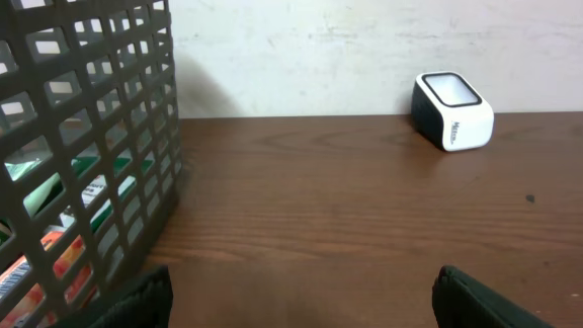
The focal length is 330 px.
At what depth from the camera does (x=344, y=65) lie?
571 mm

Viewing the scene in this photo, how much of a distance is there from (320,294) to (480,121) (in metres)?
0.36

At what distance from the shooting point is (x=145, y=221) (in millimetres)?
303

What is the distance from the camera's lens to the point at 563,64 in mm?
568

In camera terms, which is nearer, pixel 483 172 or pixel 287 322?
pixel 287 322

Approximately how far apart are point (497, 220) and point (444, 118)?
164mm

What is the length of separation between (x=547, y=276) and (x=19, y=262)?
0.40 meters

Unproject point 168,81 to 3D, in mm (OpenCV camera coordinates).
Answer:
(-123, -82, 331)

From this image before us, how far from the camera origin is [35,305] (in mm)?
180

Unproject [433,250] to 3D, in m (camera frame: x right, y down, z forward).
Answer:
(0.143, 0.087, 0.325)

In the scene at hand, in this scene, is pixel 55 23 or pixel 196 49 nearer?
pixel 55 23

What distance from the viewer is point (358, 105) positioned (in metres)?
0.61

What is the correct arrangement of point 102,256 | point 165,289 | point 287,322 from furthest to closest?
point 287,322
point 102,256
point 165,289

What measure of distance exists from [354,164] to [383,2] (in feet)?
0.88

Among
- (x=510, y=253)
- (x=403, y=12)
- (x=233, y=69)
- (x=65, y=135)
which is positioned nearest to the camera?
(x=65, y=135)

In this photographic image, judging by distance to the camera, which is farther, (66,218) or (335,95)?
(335,95)

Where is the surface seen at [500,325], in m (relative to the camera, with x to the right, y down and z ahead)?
(0.042, 0.032, 0.064)

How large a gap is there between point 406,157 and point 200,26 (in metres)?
0.39

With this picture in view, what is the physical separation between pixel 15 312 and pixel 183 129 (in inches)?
17.39

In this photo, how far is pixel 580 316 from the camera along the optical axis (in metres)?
0.26

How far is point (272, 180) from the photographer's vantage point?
44.0cm

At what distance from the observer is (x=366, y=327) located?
0.26 metres

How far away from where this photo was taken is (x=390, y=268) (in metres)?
0.31
